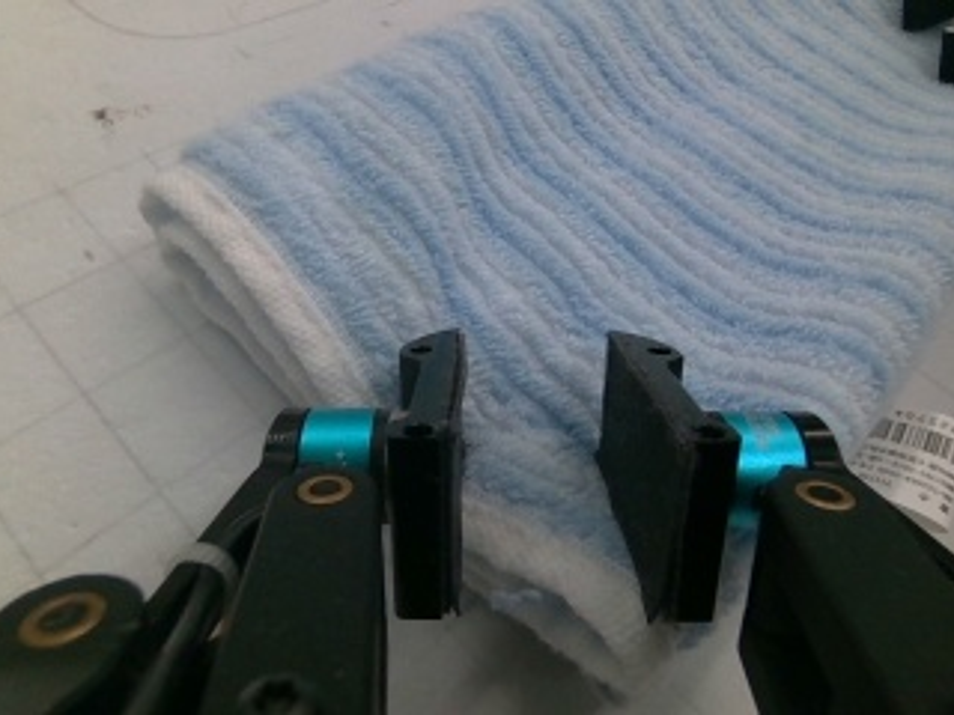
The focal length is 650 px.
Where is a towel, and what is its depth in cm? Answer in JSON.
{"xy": [702, 174], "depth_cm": 16.1}
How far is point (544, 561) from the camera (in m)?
0.088
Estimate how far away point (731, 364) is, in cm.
11.8
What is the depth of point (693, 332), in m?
0.125
